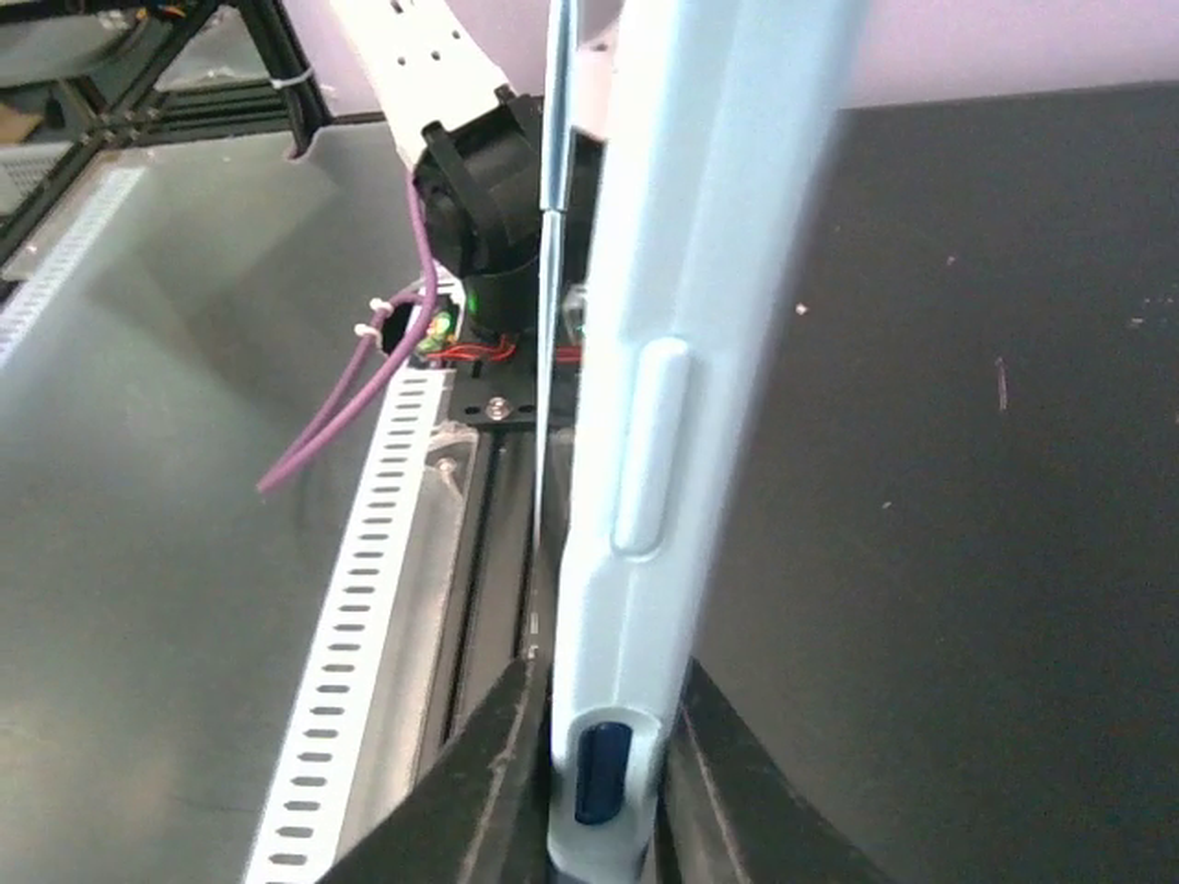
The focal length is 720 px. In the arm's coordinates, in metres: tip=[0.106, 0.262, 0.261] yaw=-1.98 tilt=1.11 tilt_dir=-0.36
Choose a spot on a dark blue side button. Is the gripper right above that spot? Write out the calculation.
Dark blue side button: at (603, 750)
Where the gripper would land: (603, 695)
Gap right in the image ~ 0.002 m
Gap up in the image ~ -0.011 m
Image right, in the arm's axes = (cos(yaw), sin(yaw)) = (cos(-1.98), sin(-1.98)) = (-0.398, -0.917)
Image up, in the arm's axes = (-sin(yaw), cos(yaw)) = (0.917, -0.398)
Move = gap right * image right + gap up * image up = 0.002 * (-0.398, -0.917) + (-0.011) * (0.917, -0.398) = (-0.011, 0.003) m
Target = tip + move = (0.106, 0.262) + (-0.011, 0.003) = (0.095, 0.265) m
Length of the move = sqrt((-0.011)**2 + 0.003**2) = 0.011 m
Lined up (within 0.02 m)? 0.011 < 0.02, so yes
